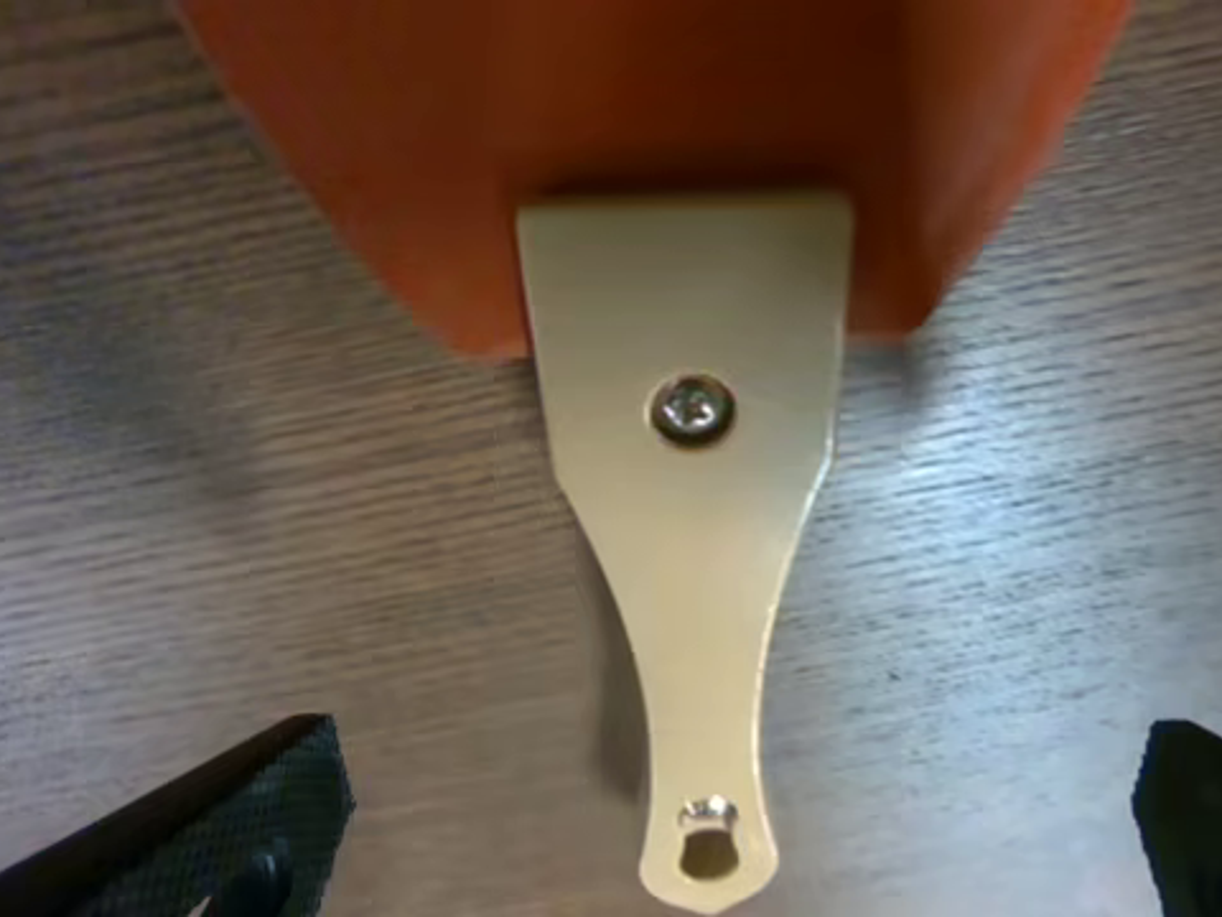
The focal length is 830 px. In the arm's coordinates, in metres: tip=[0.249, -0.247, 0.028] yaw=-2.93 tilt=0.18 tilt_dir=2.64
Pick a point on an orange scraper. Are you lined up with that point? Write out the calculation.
Orange scraper: pixel (655, 189)
Where the gripper would land: (709, 630)
Gap right in the picture ≈ -0.005 m
Gap up in the picture ≈ 0.059 m
Picture right, in the arm's axes = (cos(yaw), sin(yaw)) = (cos(-2.93), sin(-2.93)) = (-0.978, -0.210)
Picture up, in the arm's axes = (-sin(yaw), cos(yaw)) = (0.210, -0.978)
Move = gap right × picture right + gap up × picture up = -0.005 × (-0.978, -0.210) + 0.059 × (0.210, -0.978) = (0.017, -0.057) m
Target = tip + move = (0.249, -0.247) + (0.017, -0.057) = (0.266, -0.304) m
Distance to move = √(0.017² + (-0.057)²) = 0.059 m
Lined up (within 0.02 m)? 0.059 ≥ 0.02, so no
